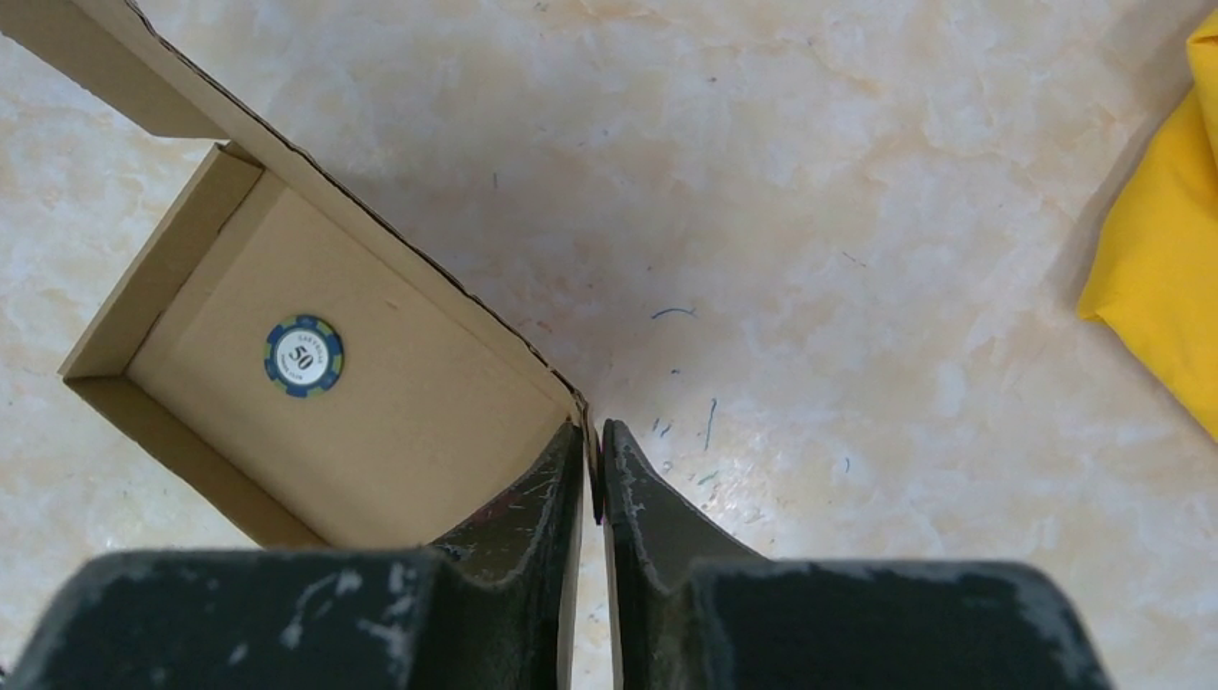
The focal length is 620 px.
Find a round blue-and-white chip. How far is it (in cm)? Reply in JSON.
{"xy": [302, 352], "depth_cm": 30.0}
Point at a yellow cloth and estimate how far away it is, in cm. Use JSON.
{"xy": [1152, 283], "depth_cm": 24.1}
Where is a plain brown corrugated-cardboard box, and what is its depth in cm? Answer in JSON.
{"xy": [356, 467], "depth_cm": 30.4}
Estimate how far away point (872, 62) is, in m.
0.278
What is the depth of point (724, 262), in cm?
28.7
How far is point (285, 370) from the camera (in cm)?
30.1
